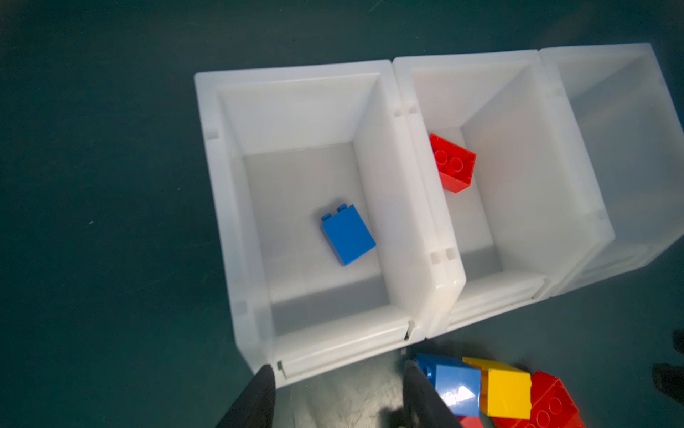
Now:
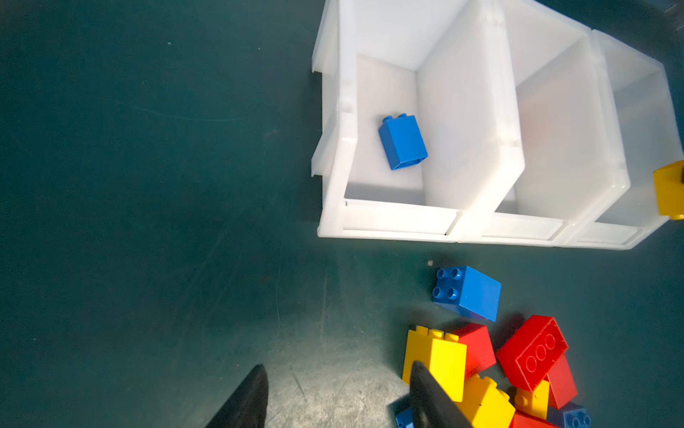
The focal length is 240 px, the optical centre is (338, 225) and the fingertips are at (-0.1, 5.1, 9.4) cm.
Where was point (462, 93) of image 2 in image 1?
[390, 188]
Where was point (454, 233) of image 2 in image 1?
[415, 336]
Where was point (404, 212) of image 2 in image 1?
[348, 345]
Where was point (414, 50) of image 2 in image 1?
[341, 130]
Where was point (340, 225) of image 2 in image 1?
[281, 379]
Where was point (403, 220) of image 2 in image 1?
[351, 349]
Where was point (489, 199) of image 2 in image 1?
[439, 309]
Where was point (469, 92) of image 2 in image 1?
[395, 192]
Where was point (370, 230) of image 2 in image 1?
[316, 368]
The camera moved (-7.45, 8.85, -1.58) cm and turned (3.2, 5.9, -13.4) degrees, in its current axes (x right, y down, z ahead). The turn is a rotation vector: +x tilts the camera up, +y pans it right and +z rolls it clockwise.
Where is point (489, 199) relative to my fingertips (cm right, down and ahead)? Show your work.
In image 1: (439, 309)
Lens distortion: small
Without the rotation = (439, 309) rotated by (-3.2, -5.9, 13.4) degrees = (390, 339)
Disparity in y = 339 − 199 = 140 px
Pixels from centre = 339 − 225 = 114 px
Depth = (focal length × move down − pixels from centre × move ahead) / disparity = (240 × 8.85 − 114 × (-1.58)) / 140 = (2124 − (-180.12)) / 140 = 2304.12 / 140 = 16.5 cm
Right of the camera = (x − centre x) × depth / focal length = (489 − 338) × 16.5 / 240 = 10.4 cm
Down from the camera = (y − centre y) × depth / focal length = (199 − 225) × 16.5 / 240 = -1.8 cm
From the fingertips = (right, down, depth) − fingertips = (10.4, -1.8, 16.5) − (-0.1, 5.1, 9.4) = (10.5, -6.9, 7.1) cm
If I closed now, would that point be between the fingertips? no
